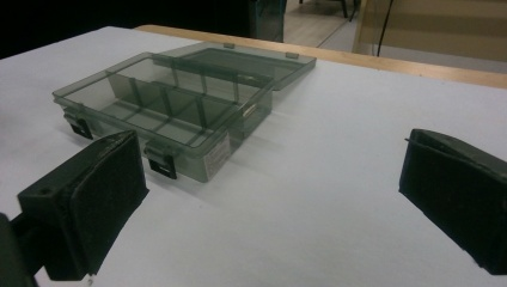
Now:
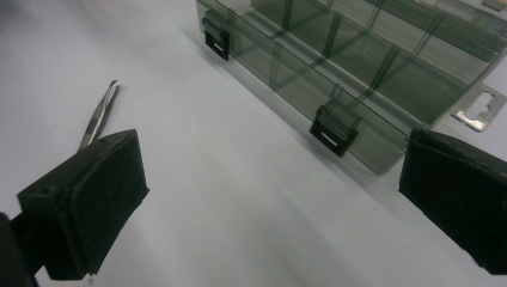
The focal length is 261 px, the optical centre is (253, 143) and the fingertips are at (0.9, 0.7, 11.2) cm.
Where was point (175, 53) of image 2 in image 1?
[49, 146]
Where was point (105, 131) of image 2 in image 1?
out of view
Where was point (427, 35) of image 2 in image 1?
[235, 83]
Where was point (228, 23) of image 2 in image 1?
[82, 113]
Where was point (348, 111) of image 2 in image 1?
[159, 144]
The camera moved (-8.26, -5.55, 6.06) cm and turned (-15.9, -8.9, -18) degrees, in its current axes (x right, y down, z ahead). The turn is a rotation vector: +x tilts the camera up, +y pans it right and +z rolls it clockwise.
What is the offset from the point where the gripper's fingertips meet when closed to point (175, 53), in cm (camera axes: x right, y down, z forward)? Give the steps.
In image 1: (49, 146)
Lens distortion: small
Corrected for the turn = (49, 146) rotated by (15.9, 8.9, 18) degrees = (116, 20)
Disparity in x = 116 − 175 = -59 px
Pixels from centre = 116 − 253 = -137 px
Depth = (focal length × move right − pixels from centre × move ahead) / disparity = (261 × (-8.26) − (-137) × 6.06) / (-59) = (-2155.86 − (-830.22)) / (-59) = -1325.64 / (-59) = 22.5 cm
Right of the camera = (x − centre x) × depth / focal length = (175 − 253) × 22.5 / 261 = -6.7 cm
Down from the camera = (y − centre y) × depth / focal length = (53 − 143) × 22.5 / 261 = -7.8 cm
Offset = (right, down, depth) − fingertips = (-6.7, -7.8, 22.5) − (0.9, 0.7, 11.2) = (-7.6, -8.5, 11.3) cm
Between the fingers? no
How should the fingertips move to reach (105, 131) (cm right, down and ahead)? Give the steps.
In image 1: out of view, so can't triangulate
Depth by eye ≈ 16.8 cm
Right of the camera = (x − centre x) × depth / focal length = (105 − 253) × 16.8 / 261 = -9.5 cm
Down from the camera = (y − centre y) × depth / focal length = (131 − 143) × 16.8 / 261 = -0.8 cm
Offset = (right, down, depth) − fingertips = (-9.5, -0.8, 16.8) − (0.9, 0.7, 11.2) = (-10.4, -1.5, 5.6) cm
Between the fingers? no
